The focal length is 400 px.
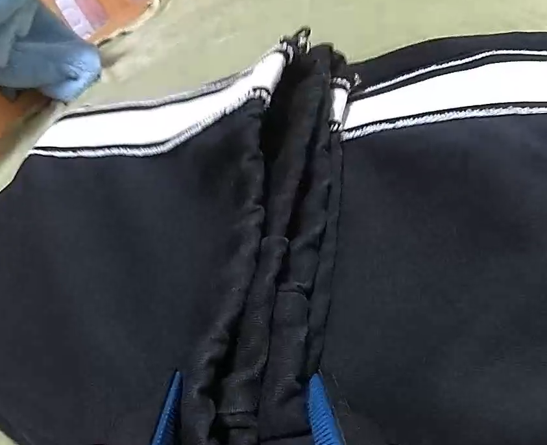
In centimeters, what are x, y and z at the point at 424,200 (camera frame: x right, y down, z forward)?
(5.9, -1.0, 15.0)

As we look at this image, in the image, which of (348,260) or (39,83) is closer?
(348,260)

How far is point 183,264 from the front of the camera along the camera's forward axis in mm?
155

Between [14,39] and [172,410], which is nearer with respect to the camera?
[172,410]

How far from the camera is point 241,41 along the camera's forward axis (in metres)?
0.429

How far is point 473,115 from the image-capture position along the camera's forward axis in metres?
0.169

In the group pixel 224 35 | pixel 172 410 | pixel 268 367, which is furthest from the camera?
pixel 224 35

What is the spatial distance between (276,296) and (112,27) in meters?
0.988

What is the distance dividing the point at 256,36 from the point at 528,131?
0.343 m

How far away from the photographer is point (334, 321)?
130 millimetres

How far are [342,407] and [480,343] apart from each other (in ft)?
0.169

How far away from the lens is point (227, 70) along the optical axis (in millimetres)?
373

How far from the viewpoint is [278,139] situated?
0.575 feet

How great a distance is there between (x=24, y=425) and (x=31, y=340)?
41 mm

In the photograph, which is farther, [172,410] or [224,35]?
[224,35]

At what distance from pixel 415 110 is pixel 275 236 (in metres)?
0.098

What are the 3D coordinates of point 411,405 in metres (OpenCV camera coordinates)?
(0.041, 0.052, 0.104)

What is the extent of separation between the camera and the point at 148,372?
0.133m

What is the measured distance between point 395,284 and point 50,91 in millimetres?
689

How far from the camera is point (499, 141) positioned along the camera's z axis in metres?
0.153

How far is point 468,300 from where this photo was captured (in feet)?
0.390

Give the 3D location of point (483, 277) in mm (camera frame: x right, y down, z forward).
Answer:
(72, 16, 122)

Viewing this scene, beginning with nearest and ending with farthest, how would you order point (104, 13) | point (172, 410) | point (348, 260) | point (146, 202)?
point (172, 410) < point (348, 260) < point (146, 202) < point (104, 13)
